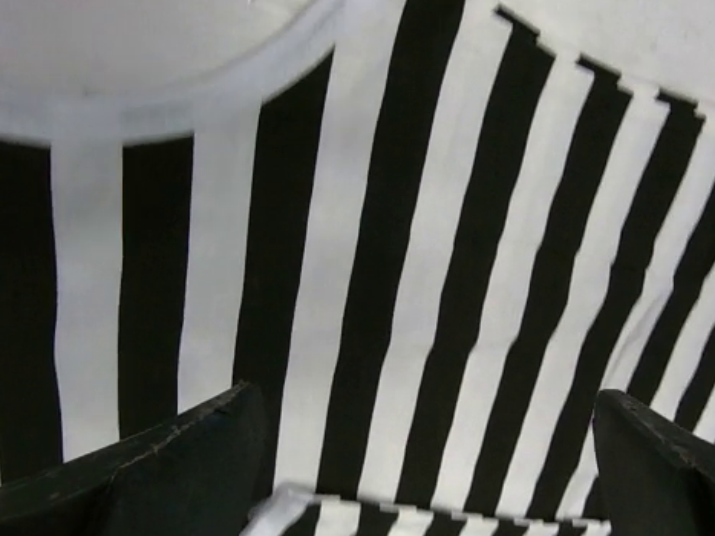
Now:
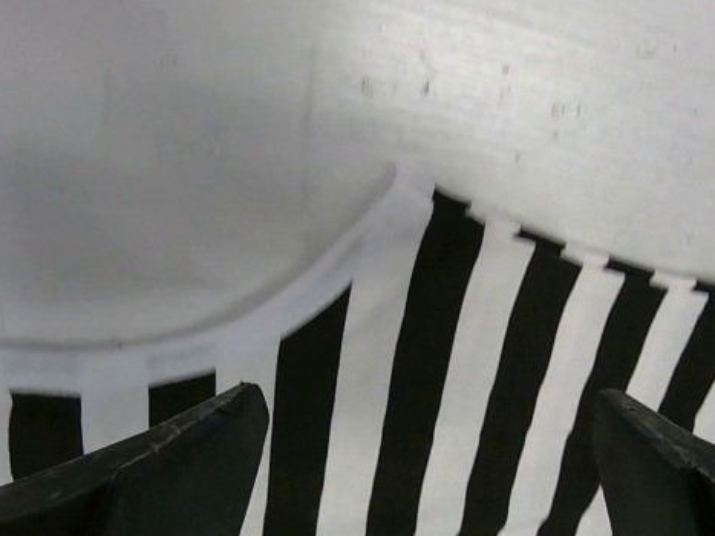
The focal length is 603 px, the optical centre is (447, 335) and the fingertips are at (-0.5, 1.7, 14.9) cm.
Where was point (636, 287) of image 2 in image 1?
[604, 89]
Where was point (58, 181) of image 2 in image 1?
out of view
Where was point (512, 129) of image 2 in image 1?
out of view
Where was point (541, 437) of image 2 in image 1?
[512, 247]
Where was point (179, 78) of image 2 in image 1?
out of view
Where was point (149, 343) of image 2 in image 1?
[123, 94]
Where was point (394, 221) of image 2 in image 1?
out of view
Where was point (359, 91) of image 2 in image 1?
out of view
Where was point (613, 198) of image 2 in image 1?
out of view
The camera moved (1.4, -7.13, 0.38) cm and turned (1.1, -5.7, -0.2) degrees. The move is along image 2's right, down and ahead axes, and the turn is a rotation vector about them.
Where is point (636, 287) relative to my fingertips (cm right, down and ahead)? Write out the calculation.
In image 1: (604, 89)
Lens distortion: small
Corrected for the turn = (604, 89) rotated by (-1.1, 5.7, 0.2) degrees = (669, 96)
Disparity in y = 96 - 287 = -191 px
Pixels from centre = 96 - 335 = -239 px
Depth = (focal length * move down - pixels from centre * move ahead) / disparity = (603 * (-7.13) - (-239) * 0.38) / (-191) = (-4299.39 - (-90.82)) / (-191) = -4208.57 / (-191) = 22.0 cm
Right of the camera = (x - centre x) * depth / focal length = (636 - 447) * 22.0 / 603 = 6.9 cm
Down from the camera = (y - centre y) * depth / focal length = (287 - 335) * 22.0 / 603 = -1.8 cm
From the fingertips = (right, down, depth) - fingertips = (6.9, -1.8, 22.0) - (-0.5, 1.7, 14.9) = (7.4, -3.5, 7.1) cm
If I closed now, would that point be between the fingertips? no
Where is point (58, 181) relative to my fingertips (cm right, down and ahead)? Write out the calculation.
In image 1: out of view, so can't triangulate
Depth: about 16.0 cm
Right of the camera: about -10.5 cm
Down from the camera: about -4.1 cm
From the fingertips = (right, down, depth) - fingertips = (-10.5, -4.1, 16.0) - (-0.5, 1.7, 14.9) = (-10.0, -5.8, 1.1) cm
If I closed now, would that point be between the fingertips? no
